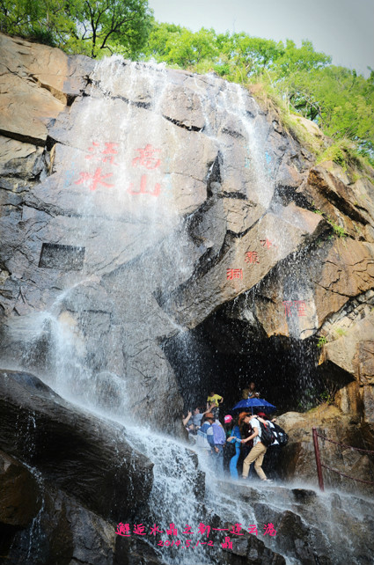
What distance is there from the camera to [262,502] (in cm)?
584

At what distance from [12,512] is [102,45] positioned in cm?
1348

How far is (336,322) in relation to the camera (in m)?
9.17

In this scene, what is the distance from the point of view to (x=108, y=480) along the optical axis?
4.07 m

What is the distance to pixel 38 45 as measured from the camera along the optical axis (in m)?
10.4

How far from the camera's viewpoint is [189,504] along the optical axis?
482 cm

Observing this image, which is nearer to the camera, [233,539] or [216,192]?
[233,539]

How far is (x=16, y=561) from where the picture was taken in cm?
326

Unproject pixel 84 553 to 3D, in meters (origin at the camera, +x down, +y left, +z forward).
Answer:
(2.57, 0.97, 3.47)

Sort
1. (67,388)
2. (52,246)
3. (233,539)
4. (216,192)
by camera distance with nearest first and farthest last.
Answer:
(233,539)
(67,388)
(52,246)
(216,192)

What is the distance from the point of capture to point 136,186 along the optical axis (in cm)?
876

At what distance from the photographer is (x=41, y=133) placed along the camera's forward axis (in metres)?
9.09

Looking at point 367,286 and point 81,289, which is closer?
point 81,289

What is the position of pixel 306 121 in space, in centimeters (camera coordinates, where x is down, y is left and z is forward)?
(-574, -428, 1309)

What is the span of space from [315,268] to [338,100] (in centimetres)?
682

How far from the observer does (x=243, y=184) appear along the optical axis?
31.9 feet

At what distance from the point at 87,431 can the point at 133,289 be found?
3837 mm

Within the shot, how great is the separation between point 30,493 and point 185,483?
2452mm

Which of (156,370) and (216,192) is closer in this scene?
(156,370)

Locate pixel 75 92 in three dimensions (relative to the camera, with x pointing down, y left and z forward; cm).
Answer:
(-509, 300, 984)

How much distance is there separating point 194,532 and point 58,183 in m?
7.18

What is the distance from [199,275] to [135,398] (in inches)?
130

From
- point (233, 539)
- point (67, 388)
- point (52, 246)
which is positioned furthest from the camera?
point (52, 246)
